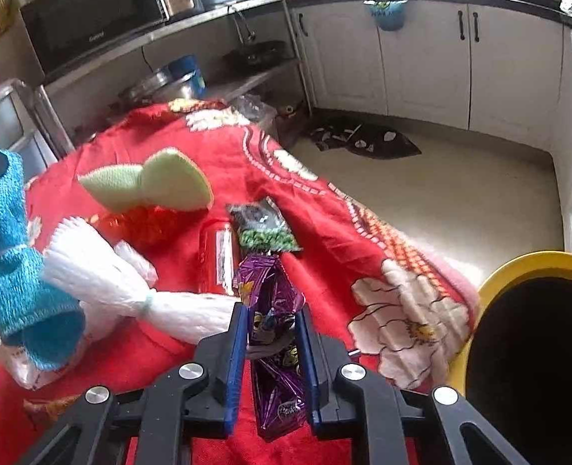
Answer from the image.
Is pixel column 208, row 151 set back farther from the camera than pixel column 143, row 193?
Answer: yes
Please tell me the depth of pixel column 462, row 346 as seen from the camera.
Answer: 182 mm
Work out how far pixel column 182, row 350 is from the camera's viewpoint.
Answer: 198 mm
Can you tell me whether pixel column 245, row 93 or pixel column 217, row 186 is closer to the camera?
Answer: pixel column 217, row 186
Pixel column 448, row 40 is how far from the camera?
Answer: 939 mm
